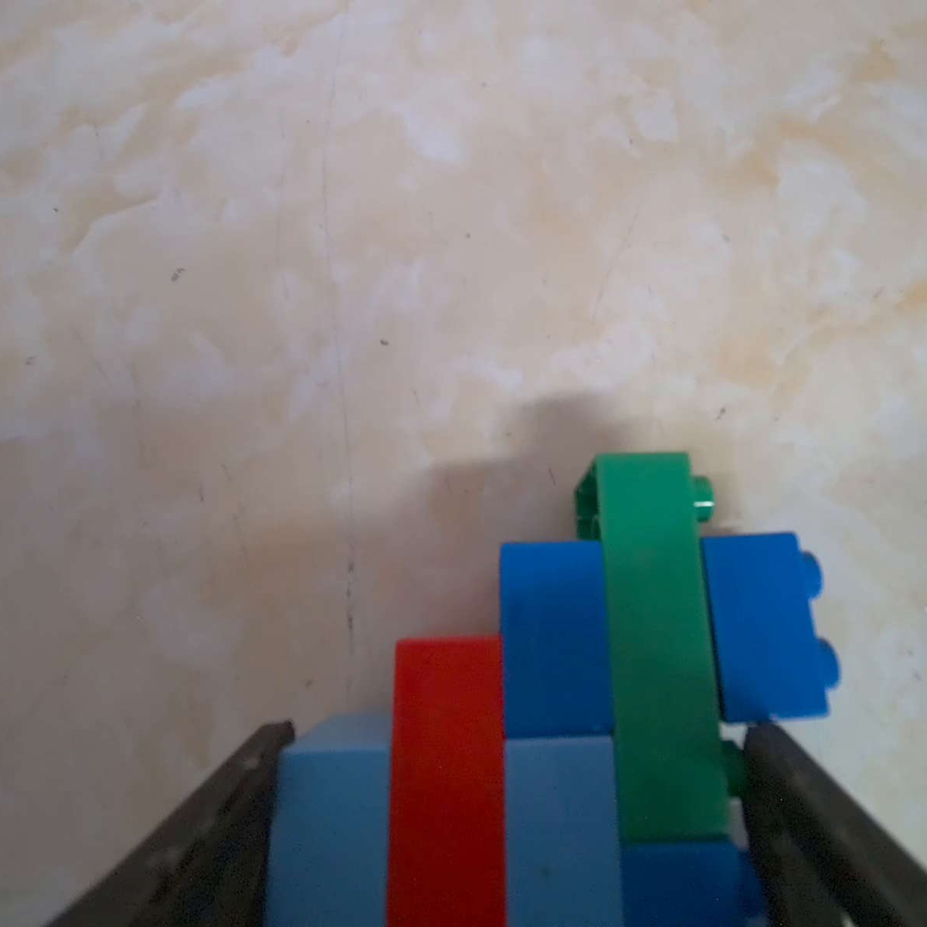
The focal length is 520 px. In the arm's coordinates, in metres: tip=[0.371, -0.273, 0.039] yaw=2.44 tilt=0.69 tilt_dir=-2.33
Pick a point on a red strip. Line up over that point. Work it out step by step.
Red strip: pixel (447, 763)
Where the gripper would land: (511, 715)
Offset right in the picture ~ -0.011 m
Offset up in the picture ~ 0.004 m
Picture right, in the arm's axes = (cos(yaw), sin(yaw)) = (cos(2.44), sin(2.44)) = (-0.764, 0.645)
Picture up, in the arm's axes = (-sin(yaw), cos(yaw)) = (-0.645, -0.764)
Move = offset right * picture right + offset up * picture up = -0.011 * (-0.764, 0.645) + 0.004 * (-0.645, -0.764) = (0.006, -0.010) m
Goal = tip + move = (0.371, -0.273) + (0.006, -0.010) = (0.377, -0.283) m
Distance to move = sqrt(0.006**2 + (-0.010)**2) = 0.012 m
Lined up before moving (within 0.02 m)? 0.012 < 0.02, so yes
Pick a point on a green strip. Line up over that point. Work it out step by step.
Green strip: pixel (650, 625)
Where the gripper would land: (511, 715)
Offset right in the picture ~ 0.022 m
Offset up in the picture ~ 0.022 m
Picture right, in the arm's axes = (cos(yaw), sin(yaw)) = (cos(2.44), sin(2.44)) = (-0.764, 0.645)
Picture up, in the arm's axes = (-sin(yaw), cos(yaw)) = (-0.645, -0.764)
Move = offset right * picture right + offset up * picture up = 0.022 * (-0.764, 0.645) + 0.022 * (-0.645, -0.764) = (-0.031, -0.003) m
Goal = tip + move = (0.371, -0.273) + (-0.031, -0.003) = (0.340, -0.276) m
Distance to move = sqrt((-0.031)**2 + (-0.003)**2) = 0.031 m
Lined up before moving (within 0.02 m)? 0.031 >= 0.02, so no
